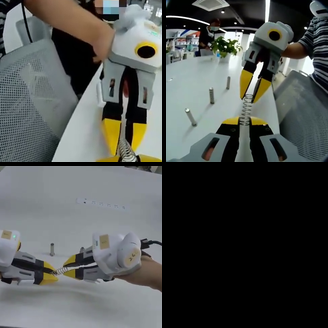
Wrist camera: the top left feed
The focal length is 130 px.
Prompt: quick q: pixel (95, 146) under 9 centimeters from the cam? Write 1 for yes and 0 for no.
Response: 0

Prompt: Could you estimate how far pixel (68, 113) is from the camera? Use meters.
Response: 0.292 meters

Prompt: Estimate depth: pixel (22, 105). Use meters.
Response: 0.206 meters

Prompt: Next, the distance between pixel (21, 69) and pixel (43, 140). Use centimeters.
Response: 13.9 centimeters

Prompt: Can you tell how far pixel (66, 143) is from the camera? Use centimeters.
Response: 22.1 centimeters

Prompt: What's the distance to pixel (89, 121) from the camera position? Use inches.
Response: 10.4 inches

